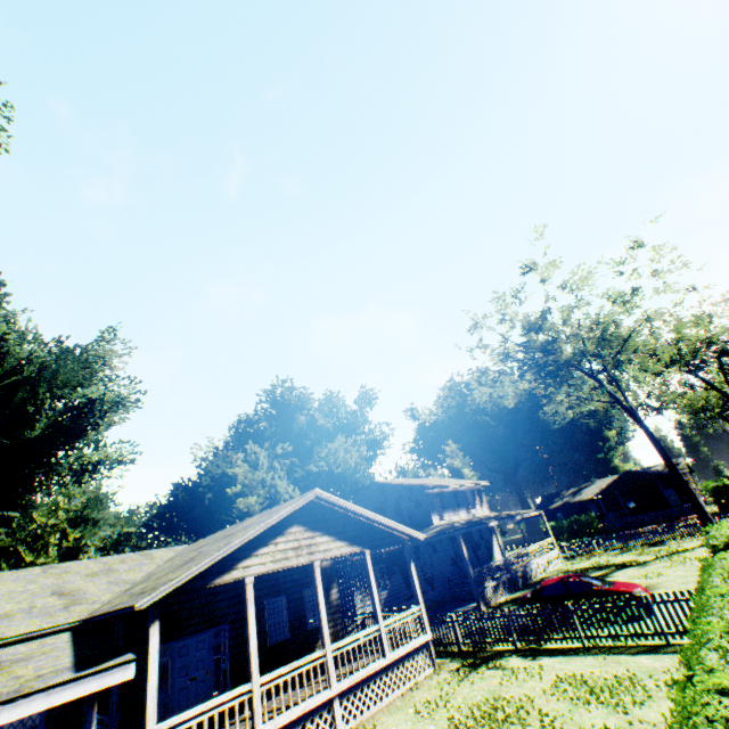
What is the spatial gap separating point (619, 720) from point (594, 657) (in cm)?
398

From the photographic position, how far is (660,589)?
1683 centimetres

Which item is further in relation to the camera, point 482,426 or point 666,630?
point 482,426

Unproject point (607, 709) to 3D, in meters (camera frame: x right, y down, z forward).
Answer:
(5.66, 8.01, 8.48)

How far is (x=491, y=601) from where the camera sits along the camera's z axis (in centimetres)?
2227

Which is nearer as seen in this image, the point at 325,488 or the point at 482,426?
the point at 325,488

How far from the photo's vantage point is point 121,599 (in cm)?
1003

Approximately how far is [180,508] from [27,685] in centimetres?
4345

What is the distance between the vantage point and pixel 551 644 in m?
13.4

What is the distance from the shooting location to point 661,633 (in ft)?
36.9

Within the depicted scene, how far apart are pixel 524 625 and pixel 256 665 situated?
10100 millimetres

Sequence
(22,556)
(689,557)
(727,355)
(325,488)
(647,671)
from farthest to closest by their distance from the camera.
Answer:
(22,556), (727,355), (325,488), (689,557), (647,671)

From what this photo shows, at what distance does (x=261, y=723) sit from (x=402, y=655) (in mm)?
5765

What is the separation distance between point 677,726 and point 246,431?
50.9 m

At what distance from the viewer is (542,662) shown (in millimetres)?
11992

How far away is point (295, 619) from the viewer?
16.0m

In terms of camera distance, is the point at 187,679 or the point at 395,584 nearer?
the point at 187,679

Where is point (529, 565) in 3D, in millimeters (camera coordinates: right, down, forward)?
(12263, 14978, 27156)

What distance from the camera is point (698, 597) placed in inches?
341

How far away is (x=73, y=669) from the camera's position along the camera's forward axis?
764 centimetres

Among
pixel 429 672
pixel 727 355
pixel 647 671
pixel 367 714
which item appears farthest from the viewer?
pixel 727 355

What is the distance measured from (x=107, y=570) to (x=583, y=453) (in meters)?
84.0

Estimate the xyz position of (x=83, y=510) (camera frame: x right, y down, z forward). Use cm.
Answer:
(-4480, 2335, 5816)
